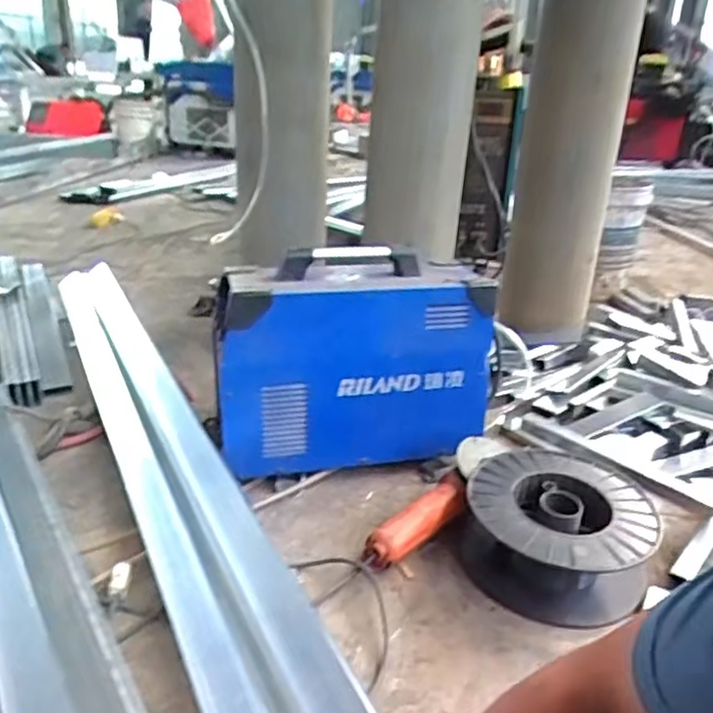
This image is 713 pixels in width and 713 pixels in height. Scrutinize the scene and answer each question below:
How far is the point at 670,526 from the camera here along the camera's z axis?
1.10m

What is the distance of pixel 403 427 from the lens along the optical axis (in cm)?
115.3

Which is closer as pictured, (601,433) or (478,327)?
(478,327)

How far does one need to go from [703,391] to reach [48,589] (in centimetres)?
131.8

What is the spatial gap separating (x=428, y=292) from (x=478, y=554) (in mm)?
423

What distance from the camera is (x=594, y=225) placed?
222.3cm

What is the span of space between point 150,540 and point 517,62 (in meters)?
2.07

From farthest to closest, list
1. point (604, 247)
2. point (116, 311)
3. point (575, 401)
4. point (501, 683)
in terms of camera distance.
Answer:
point (604, 247)
point (116, 311)
point (575, 401)
point (501, 683)

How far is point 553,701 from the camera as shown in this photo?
0.39 meters

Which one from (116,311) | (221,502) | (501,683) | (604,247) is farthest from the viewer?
(604,247)

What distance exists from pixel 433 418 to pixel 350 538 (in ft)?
0.90

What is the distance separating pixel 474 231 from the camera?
7.459ft

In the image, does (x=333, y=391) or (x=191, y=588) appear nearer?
(x=191, y=588)

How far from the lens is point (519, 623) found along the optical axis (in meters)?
0.87

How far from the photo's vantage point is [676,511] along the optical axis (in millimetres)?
1100

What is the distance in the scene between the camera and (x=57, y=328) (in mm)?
1795

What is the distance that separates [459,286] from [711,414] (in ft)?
2.14

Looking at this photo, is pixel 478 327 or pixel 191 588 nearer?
pixel 191 588

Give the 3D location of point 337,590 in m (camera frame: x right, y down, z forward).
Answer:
(-0.027, 0.319, 0.893)

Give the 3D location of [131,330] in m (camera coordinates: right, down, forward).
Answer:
(-0.521, -0.059, 1.519)

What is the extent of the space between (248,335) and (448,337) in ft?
1.11

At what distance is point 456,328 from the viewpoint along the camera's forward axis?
111.6 centimetres

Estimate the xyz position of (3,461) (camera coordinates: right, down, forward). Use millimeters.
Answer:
(-597, 178, 1109)
